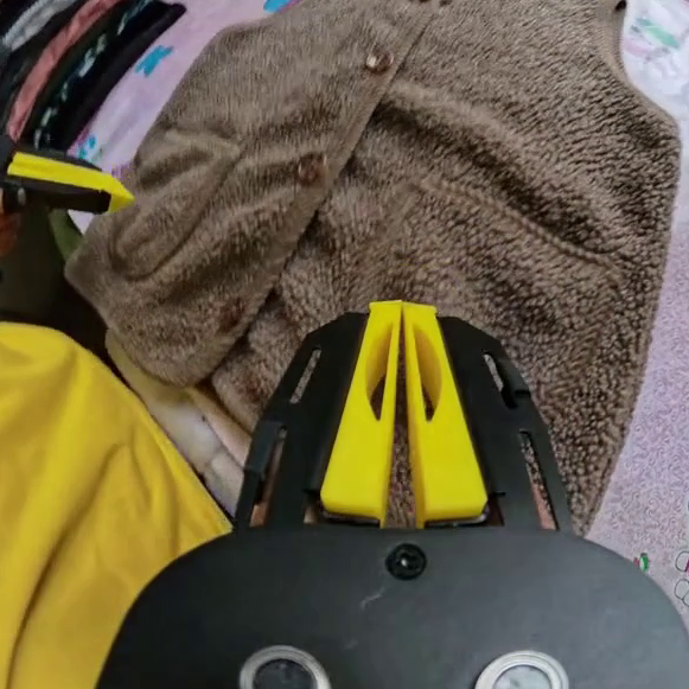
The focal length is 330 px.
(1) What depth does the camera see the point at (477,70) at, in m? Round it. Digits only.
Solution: 0.20
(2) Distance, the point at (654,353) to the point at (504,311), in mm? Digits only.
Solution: 123
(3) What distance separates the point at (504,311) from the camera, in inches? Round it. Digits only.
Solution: 7
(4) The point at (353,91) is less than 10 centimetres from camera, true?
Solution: No.
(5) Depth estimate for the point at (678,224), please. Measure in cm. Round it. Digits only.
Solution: 16
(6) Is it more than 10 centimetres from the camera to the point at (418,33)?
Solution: Yes.
